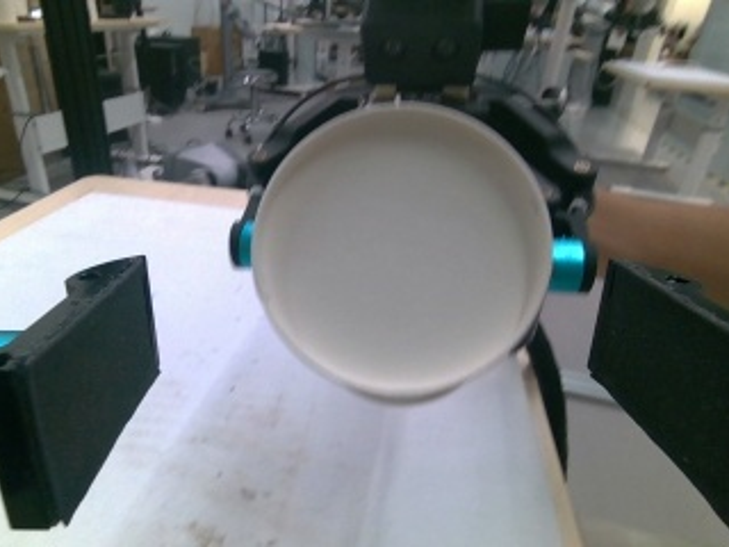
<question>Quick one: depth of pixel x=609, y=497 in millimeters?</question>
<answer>998 millimetres.</answer>
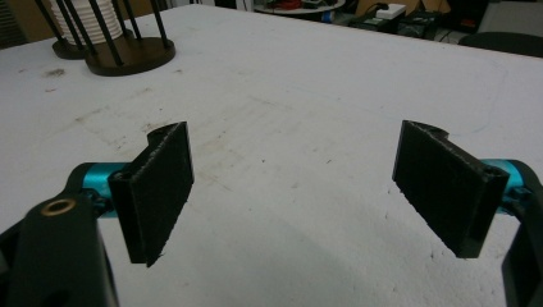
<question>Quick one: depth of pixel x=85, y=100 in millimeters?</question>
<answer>276 millimetres.</answer>
